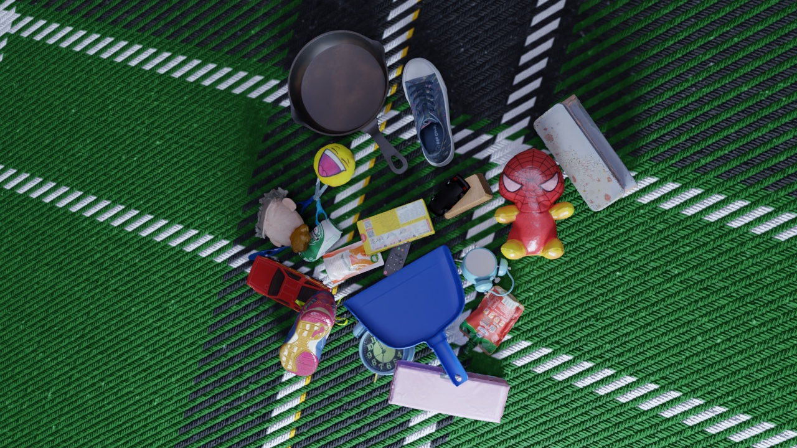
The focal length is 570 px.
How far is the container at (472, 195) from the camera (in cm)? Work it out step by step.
Endpoints: (443, 215), (492, 192)
Actual size ≈ 11.0 cm
Size in pixels = √((492 − 443)² + (215 − 192)²) = 54 px
Depth = focal length × actual size ÷ size in pixels = 570 × 11.0 ÷ 54 = 116.1 cm
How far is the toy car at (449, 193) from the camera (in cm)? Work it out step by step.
Endpoints: (431, 211), (464, 178)
Actual size ≈ 9.3 cm
Size in pixels = √((464 − 431)² + (211 − 178)²) = 47 px
Depth = focal length × actual size ÷ size in pixels = 570 × 9.3 ÷ 47 = 112.8 cm
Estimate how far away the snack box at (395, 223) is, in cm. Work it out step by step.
Endpoints: (360, 238), (429, 215)
Actual size ≈ 15.2 cm
Size in pixels = √((429 − 360)² + (238 − 215)²) = 73 px
Depth = focal length × actual size ÷ size in pixels = 570 × 15.2 ÷ 73 = 118.7 cm
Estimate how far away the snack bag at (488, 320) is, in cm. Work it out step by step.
Endpoints: (513, 295), (471, 347)
Actual size ≈ 13.6 cm
Size in pixels = √((513 − 471)² + (347 − 295)²) = 67 px
Depth = focal length × actual size ÷ size in pixels = 570 × 13.6 ÷ 67 = 115.7 cm
